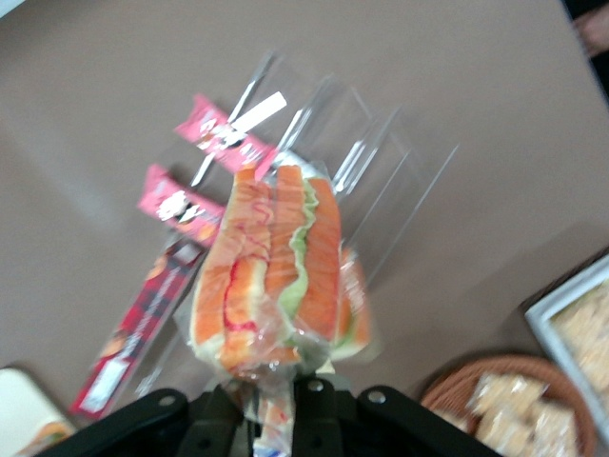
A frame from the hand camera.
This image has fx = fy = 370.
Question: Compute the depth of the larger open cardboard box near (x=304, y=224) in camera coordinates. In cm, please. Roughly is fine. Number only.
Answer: Larger open cardboard box not visible.

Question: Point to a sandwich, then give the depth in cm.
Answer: (x=276, y=276), 12 cm

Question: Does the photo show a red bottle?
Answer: No.

